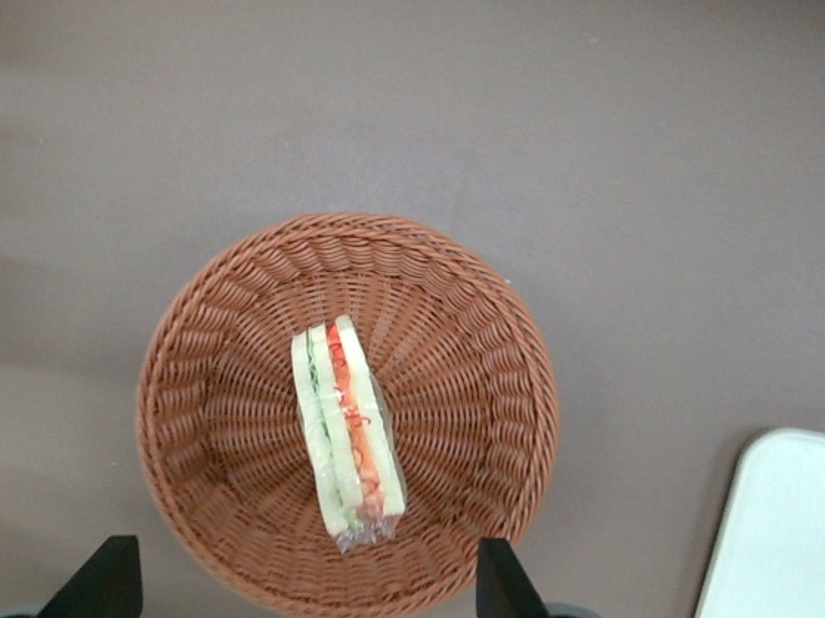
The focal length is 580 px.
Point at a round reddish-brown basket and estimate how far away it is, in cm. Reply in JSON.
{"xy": [204, 444], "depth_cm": 44.2}
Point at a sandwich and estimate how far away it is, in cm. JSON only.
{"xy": [346, 436], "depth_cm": 35.1}
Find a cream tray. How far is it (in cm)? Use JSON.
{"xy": [773, 577], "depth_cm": 46.3}
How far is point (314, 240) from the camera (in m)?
0.385
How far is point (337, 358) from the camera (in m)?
0.385
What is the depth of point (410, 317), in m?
0.425
